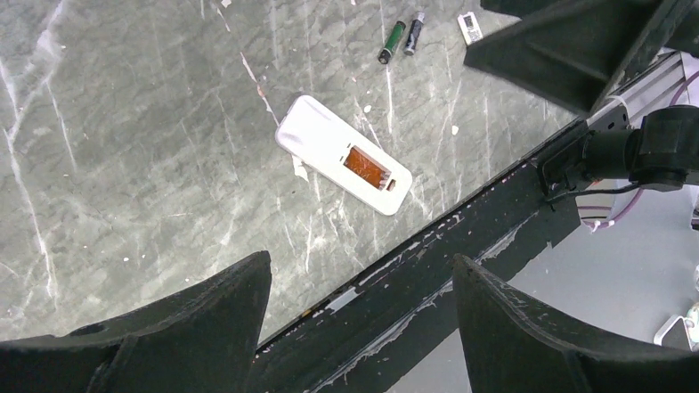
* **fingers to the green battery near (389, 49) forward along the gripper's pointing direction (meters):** 0.27
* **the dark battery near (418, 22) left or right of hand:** right
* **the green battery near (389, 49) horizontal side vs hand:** right
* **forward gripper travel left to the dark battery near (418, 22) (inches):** 12
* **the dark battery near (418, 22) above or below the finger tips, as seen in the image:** above
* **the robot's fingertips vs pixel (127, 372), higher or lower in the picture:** higher
